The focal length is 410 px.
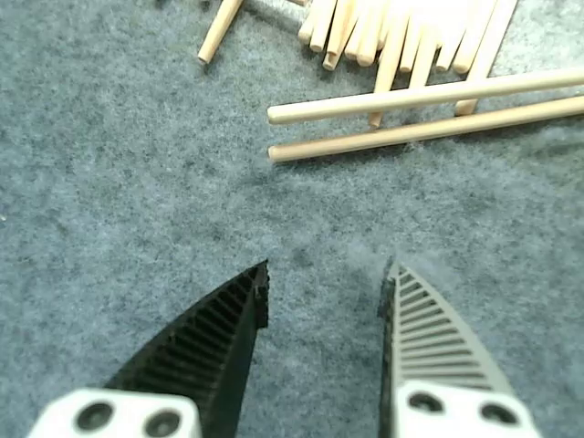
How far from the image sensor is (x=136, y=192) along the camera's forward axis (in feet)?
0.656

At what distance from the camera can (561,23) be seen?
0.161 meters

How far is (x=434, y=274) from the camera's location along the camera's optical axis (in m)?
0.164

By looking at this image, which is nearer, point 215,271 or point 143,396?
point 143,396

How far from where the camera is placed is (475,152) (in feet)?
0.544

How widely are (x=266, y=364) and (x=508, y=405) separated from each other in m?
0.111

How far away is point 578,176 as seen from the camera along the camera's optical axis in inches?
6.10

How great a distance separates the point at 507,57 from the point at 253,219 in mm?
123

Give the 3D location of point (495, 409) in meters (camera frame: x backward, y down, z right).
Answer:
(-0.075, 0.035, 0.037)

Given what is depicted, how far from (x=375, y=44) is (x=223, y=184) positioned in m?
0.089

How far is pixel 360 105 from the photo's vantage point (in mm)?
158

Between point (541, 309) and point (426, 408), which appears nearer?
point (426, 408)

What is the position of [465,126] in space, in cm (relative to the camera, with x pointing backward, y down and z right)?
(-16.2, -3.5, 6.8)

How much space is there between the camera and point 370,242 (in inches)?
6.82

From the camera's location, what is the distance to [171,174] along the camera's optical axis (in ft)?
0.643

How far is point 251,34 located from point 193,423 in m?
0.176

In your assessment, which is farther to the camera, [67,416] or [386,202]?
[386,202]
